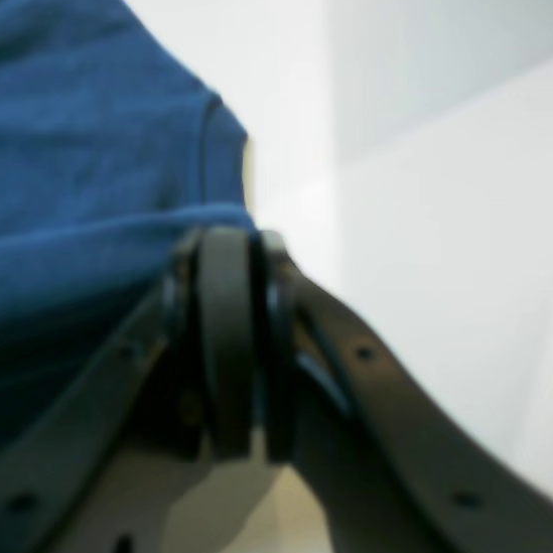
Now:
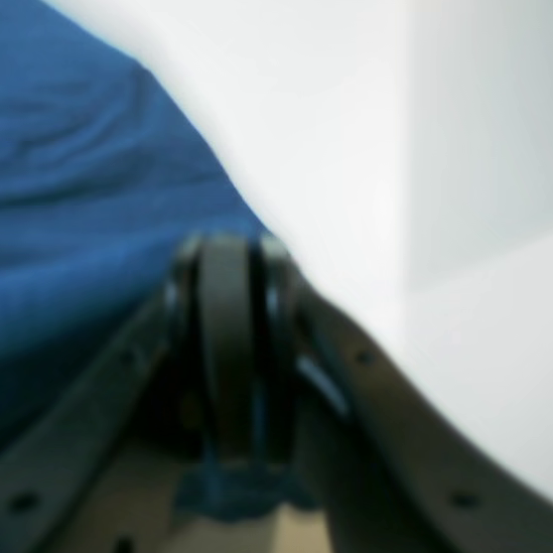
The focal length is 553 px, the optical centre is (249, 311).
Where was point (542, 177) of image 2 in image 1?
[473, 33]
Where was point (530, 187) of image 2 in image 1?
[461, 45]
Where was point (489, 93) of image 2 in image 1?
out of view
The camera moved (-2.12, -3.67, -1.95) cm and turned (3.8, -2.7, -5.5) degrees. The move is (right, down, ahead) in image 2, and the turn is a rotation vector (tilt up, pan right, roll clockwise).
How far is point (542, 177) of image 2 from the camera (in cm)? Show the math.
Match in image 1: (473, 33)
Lens distortion: small
Corrected for the turn = (473, 33) rotated by (-3.8, 2.7, 5.5) degrees = (521, 96)
Disparity in y = 96 - 177 = -81 px
Pixels from centre = 96 - 311 = -215 px
Depth = (focal length · move down - pixels from centre · move ahead) / disparity = (553 · (-3.67) - (-215) · (-1.95)) / (-81) = (-2029.51 - 419.25) / (-81) = -2448.76 / (-81) = 30.2 cm
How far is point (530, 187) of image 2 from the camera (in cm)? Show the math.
Match in image 1: (461, 45)
Lens distortion: small
Corrected for the turn = (461, 45) rotated by (-3.8, 2.7, 5.5) degrees = (508, 106)
Disparity in y = 106 - 187 = -81 px
Pixels from centre = 106 - 311 = -205 px
Depth = (focal length · move down - pixels from centre · move ahead) / disparity = (553 · (-3.67) - (-205) · (-1.95)) / (-81) = (-2029.51 - 399.75) / (-81) = -2429.26 / (-81) = 30.0 cm
